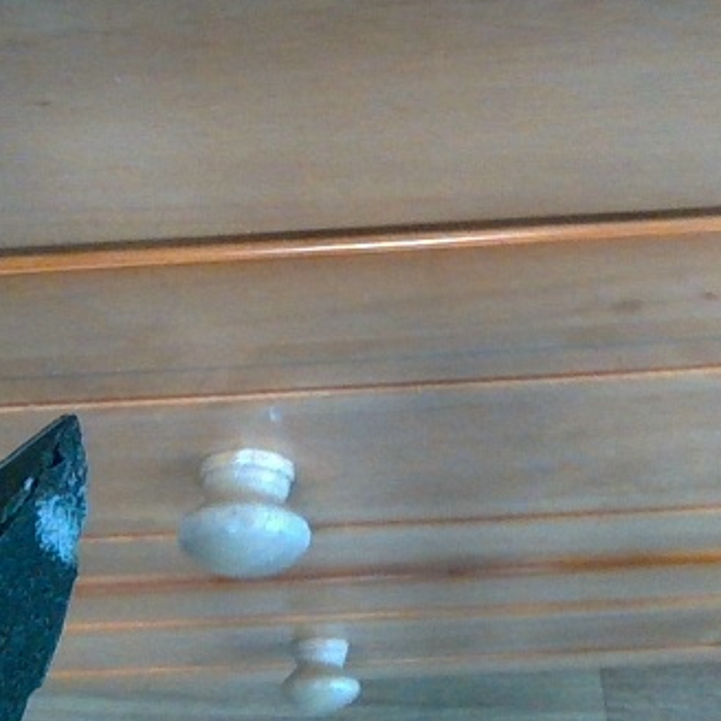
Q: Can you tell me the distance from the gripper's fingers to the knob at column 245, row 515?
A: 7.1 cm.
